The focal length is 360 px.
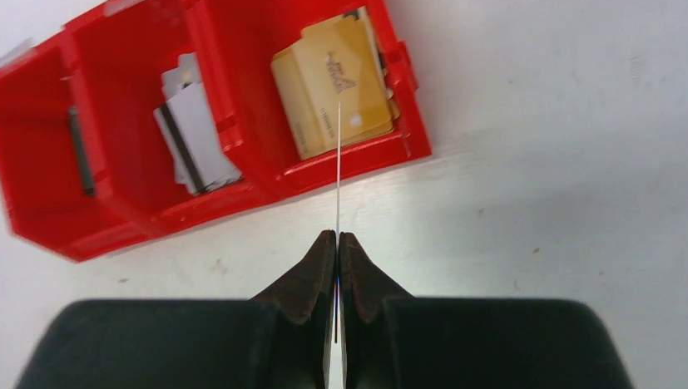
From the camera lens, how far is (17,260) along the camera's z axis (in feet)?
1.420

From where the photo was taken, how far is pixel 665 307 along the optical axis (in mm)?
233

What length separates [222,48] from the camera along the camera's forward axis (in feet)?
0.781

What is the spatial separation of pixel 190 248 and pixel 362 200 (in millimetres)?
181

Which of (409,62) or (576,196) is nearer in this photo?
(409,62)

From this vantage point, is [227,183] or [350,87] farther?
[227,183]

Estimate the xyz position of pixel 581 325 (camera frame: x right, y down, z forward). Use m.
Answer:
(0.021, 0.012, 0.032)

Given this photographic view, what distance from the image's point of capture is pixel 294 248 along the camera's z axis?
315 millimetres

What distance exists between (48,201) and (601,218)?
465mm

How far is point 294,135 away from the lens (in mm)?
290

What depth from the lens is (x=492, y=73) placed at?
258 mm

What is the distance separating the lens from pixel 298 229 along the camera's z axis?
1.028 feet

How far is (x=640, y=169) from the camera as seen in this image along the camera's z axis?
0.234 metres

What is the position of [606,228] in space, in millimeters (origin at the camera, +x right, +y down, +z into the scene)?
(177, 23, 241)

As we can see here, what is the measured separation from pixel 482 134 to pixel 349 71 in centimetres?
10.8

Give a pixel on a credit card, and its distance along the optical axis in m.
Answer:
[344, 86], 0.268 m

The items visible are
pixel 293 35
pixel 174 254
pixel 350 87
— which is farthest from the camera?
pixel 174 254

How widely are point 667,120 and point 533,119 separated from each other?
7.7 cm
